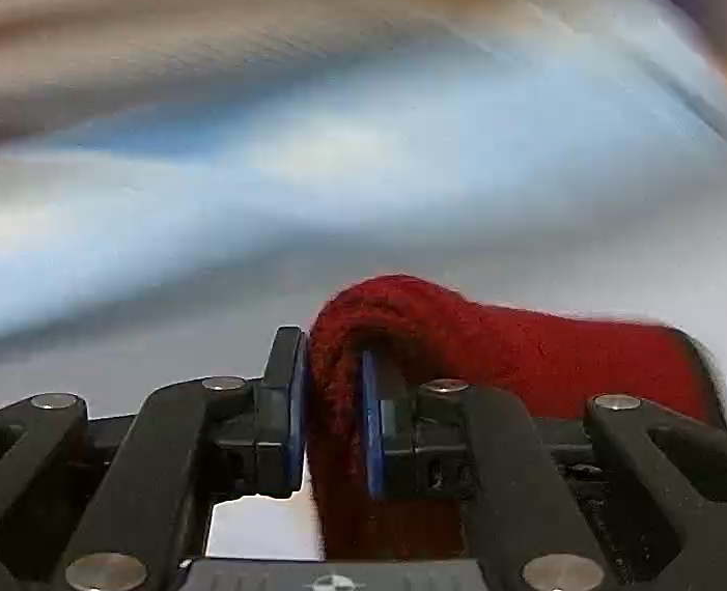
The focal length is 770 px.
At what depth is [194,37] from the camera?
1.125 m

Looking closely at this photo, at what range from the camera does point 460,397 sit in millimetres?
103

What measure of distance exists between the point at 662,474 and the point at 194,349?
0.421 m

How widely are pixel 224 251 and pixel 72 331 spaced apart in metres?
0.124

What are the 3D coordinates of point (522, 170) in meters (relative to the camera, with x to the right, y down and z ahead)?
(0.135, -0.103, 0.643)

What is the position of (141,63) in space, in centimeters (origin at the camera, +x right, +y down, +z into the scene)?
(-33.6, -34.4, 110.3)

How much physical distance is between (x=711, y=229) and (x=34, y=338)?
0.500 meters

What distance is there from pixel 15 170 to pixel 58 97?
40.4 centimetres

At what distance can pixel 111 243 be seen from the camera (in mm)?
550

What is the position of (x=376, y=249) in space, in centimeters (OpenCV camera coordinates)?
(1.0, -3.4, 57.6)

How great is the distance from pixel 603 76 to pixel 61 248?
0.522 m

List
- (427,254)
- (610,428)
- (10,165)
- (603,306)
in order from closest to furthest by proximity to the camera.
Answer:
1. (610,428)
2. (603,306)
3. (427,254)
4. (10,165)

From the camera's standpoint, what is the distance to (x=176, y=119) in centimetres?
80.9

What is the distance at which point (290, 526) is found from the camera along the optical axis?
342mm

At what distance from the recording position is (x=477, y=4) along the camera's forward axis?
1275 mm

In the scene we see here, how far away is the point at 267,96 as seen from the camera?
2.838 feet

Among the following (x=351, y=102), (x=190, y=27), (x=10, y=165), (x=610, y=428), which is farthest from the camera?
(x=190, y=27)

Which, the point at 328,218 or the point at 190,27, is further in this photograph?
the point at 190,27

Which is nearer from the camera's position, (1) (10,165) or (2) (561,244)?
(2) (561,244)

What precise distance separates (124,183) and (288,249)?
17.8cm

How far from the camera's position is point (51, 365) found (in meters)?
0.465

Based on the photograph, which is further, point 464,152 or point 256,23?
point 256,23

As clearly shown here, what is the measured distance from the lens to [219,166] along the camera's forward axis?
64.9 cm
